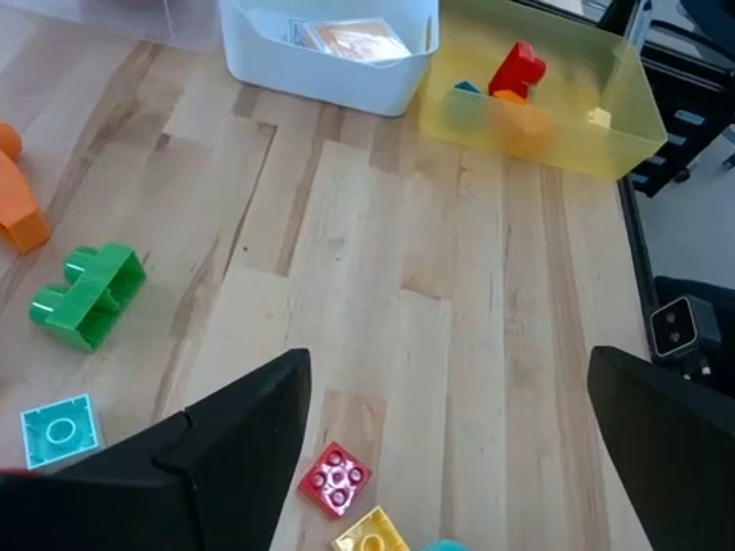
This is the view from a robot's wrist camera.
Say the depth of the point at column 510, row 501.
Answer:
0.327 m or so.
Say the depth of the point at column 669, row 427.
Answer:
0.074 m or so.
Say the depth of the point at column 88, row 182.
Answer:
0.391 m or so.
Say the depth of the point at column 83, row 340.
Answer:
0.311 m or so.
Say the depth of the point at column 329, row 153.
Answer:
0.458 m or so.
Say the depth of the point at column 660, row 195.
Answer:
1.927 m or so.
